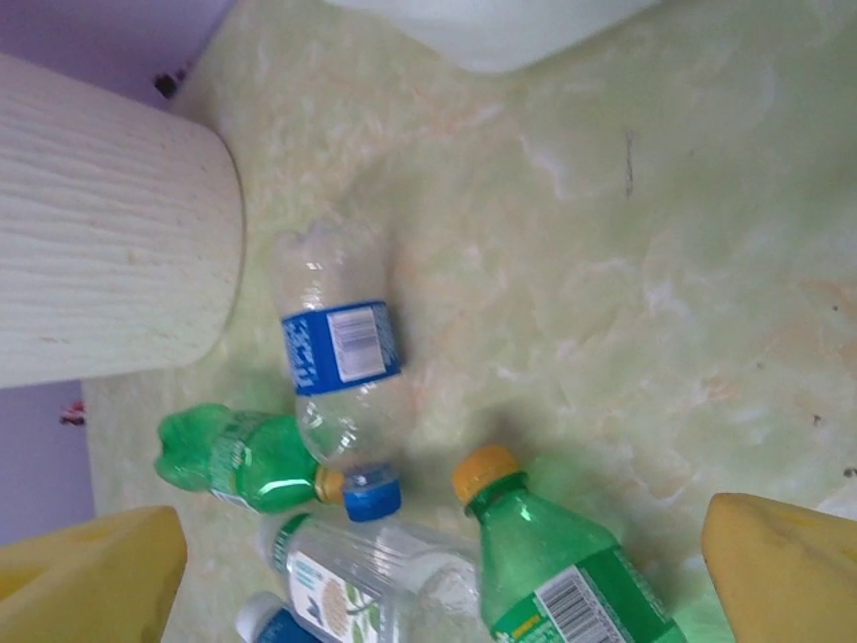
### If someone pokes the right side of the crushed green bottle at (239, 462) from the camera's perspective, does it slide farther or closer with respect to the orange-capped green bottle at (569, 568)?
farther

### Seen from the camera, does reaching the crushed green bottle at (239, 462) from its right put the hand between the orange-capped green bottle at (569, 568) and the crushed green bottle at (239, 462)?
yes

